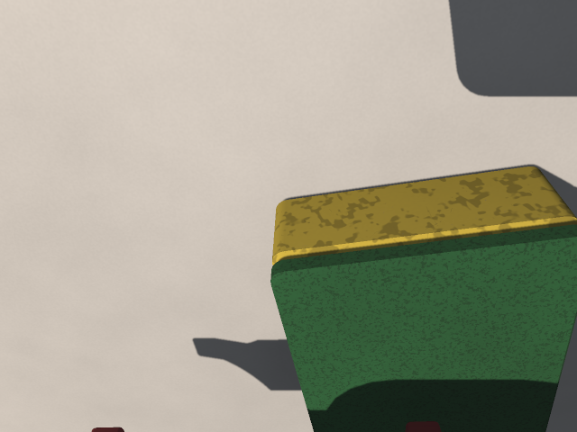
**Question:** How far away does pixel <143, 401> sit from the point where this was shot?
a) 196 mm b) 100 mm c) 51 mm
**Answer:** a)

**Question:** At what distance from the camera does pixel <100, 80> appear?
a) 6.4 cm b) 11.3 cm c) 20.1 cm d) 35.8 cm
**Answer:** b)

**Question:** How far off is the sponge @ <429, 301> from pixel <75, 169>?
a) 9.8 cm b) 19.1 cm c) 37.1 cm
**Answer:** a)

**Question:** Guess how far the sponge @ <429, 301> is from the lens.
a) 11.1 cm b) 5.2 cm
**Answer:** a)

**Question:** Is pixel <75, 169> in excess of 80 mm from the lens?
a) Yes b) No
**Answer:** a)

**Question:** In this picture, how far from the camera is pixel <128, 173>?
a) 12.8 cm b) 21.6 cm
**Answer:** a)

